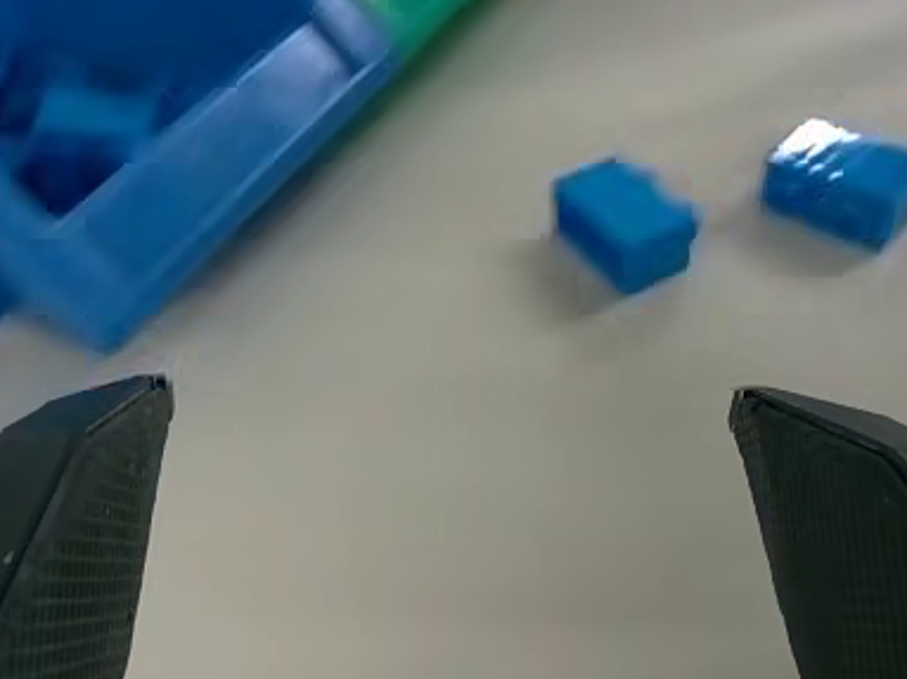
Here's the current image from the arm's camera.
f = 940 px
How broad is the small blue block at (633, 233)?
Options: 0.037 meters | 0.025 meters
0.025 meters
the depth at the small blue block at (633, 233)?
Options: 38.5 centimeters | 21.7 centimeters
21.7 centimeters
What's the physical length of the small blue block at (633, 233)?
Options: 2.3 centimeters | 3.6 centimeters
3.6 centimeters
